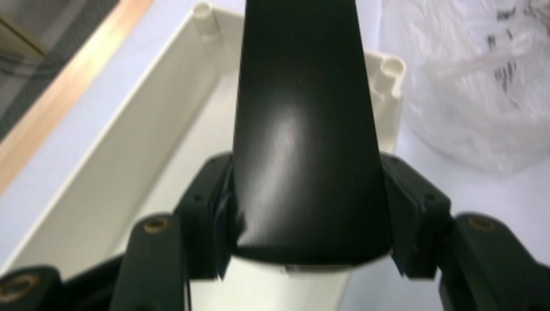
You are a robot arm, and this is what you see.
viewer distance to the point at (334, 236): 79 mm
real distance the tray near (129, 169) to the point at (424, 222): 243 mm
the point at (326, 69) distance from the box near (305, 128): 28 mm
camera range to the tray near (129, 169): 246 mm
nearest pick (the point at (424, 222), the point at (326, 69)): the point at (424, 222)
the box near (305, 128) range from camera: 94 mm
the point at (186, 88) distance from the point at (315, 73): 202 mm
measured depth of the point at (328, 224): 81 mm
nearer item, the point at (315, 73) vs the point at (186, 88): the point at (315, 73)
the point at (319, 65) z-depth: 107 mm
